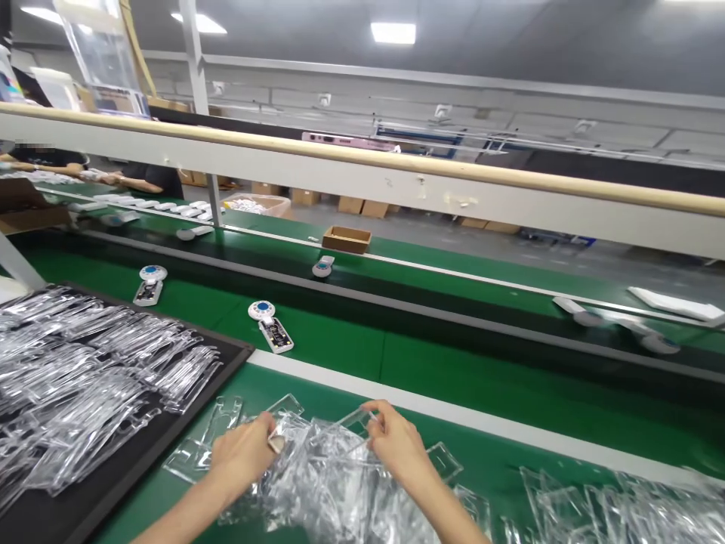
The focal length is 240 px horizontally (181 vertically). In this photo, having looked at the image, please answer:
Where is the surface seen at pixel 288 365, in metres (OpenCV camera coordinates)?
(-0.156, 0.262, 0.483)

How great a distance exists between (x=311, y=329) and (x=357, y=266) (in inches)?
18.14

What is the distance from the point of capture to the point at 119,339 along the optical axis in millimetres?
394

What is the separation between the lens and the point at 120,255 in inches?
30.84

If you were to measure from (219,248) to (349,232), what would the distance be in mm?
661

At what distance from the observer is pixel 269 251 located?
40.40 inches

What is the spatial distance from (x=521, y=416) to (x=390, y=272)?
0.631 m

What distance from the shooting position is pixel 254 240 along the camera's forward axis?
1093 millimetres

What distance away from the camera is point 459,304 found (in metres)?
0.983

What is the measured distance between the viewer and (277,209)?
157.1cm

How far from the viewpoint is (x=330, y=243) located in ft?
3.392

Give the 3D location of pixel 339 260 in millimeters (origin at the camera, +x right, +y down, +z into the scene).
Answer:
(-101, -65, 994)

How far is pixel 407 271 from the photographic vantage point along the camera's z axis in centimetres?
101.4

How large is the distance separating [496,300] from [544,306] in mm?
176

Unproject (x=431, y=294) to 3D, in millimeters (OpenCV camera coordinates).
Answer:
(264, 118, 998)

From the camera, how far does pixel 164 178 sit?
1283 millimetres
